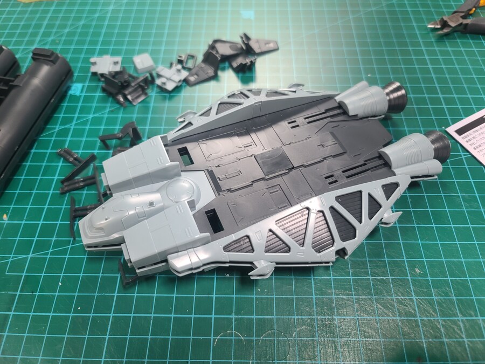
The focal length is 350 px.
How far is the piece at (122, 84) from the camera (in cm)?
24.6
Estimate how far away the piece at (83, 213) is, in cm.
19.6
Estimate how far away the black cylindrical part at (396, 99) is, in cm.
22.4
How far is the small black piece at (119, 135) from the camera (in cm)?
22.1
